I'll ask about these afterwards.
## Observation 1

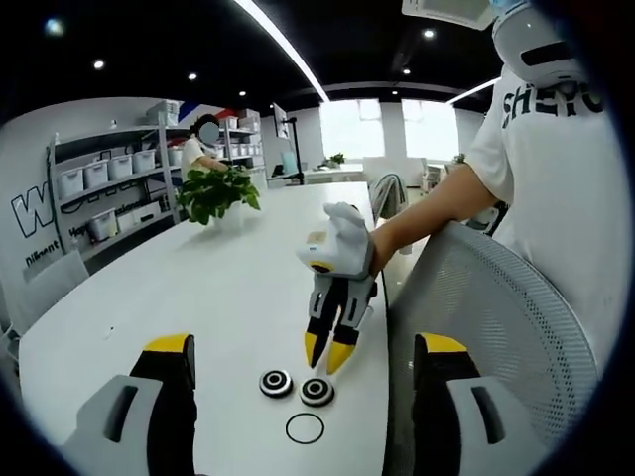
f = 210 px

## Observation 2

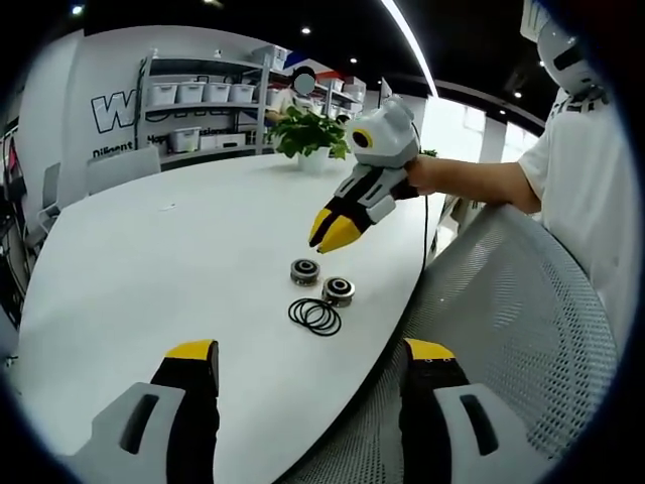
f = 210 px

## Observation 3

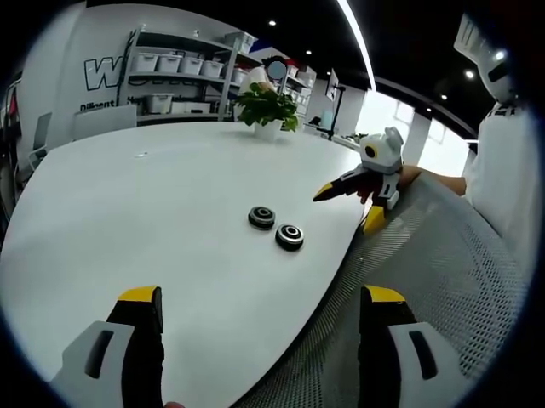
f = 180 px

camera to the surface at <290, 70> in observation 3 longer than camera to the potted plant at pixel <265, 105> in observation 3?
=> Yes.
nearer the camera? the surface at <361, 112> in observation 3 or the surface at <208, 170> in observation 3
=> surface at <208, 170> in observation 3
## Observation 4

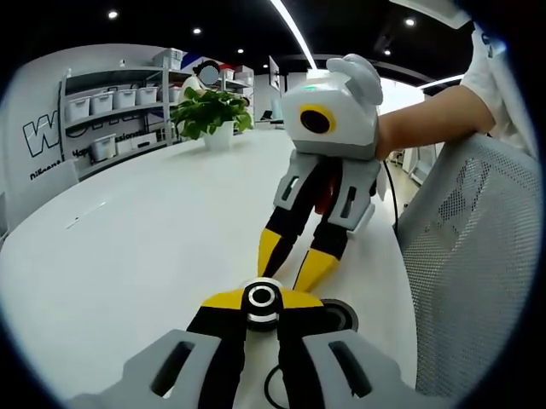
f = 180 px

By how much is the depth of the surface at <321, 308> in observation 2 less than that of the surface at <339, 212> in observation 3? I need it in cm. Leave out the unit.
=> 13.6
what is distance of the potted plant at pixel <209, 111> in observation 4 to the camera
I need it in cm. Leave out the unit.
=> 64.2
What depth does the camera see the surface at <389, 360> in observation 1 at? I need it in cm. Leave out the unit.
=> 27.5
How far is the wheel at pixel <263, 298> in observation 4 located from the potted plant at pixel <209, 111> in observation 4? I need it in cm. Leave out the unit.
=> 73.7
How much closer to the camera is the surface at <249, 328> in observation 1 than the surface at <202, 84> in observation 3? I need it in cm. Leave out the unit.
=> 200.9
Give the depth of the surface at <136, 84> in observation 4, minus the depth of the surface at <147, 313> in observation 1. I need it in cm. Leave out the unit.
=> 133.0
